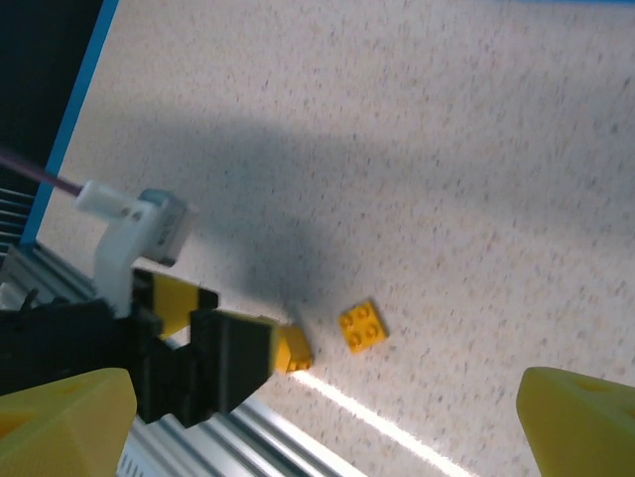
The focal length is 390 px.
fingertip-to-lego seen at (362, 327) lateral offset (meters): 0.032 to the right
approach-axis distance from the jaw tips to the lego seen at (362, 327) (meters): 0.174
